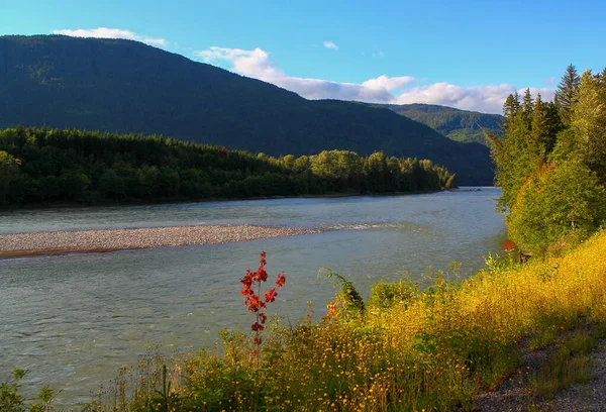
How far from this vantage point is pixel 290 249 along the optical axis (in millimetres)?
34250

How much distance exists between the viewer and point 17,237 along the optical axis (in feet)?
128

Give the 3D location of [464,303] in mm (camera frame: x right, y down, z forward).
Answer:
(4170, 2523, 11766)

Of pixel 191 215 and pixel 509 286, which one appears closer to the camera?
pixel 509 286

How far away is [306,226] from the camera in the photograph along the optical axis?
5131cm

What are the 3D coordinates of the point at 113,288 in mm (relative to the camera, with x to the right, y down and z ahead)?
(-9212, 4004, 22109)

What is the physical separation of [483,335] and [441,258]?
21519mm

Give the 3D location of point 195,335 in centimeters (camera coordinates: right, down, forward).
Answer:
(-340, 411, 1438)

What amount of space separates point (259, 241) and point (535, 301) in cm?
3009

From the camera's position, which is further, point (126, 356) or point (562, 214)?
point (562, 214)

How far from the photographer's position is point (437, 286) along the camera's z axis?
43.0 feet

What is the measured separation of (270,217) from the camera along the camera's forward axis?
6350 cm

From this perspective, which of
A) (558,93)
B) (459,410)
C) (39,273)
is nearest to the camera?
(459,410)

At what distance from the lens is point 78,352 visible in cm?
1310

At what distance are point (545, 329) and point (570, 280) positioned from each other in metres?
3.54

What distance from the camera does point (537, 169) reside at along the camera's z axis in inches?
1459

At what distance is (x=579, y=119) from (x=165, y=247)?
3789 cm

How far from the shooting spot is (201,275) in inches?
980

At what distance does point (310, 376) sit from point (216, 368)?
59.0 inches

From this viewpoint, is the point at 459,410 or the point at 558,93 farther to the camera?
the point at 558,93

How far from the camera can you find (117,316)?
1702 centimetres

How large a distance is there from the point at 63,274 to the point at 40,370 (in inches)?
607

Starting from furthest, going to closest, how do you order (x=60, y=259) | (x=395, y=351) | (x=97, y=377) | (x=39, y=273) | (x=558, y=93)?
1. (x=558, y=93)
2. (x=60, y=259)
3. (x=39, y=273)
4. (x=97, y=377)
5. (x=395, y=351)
